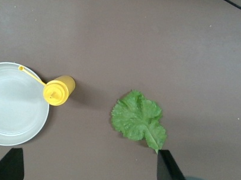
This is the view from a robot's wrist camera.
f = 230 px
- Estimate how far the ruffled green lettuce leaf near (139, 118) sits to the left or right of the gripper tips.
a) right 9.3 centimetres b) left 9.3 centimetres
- a
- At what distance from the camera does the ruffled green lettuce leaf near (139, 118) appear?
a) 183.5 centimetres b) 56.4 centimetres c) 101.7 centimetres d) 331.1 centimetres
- b
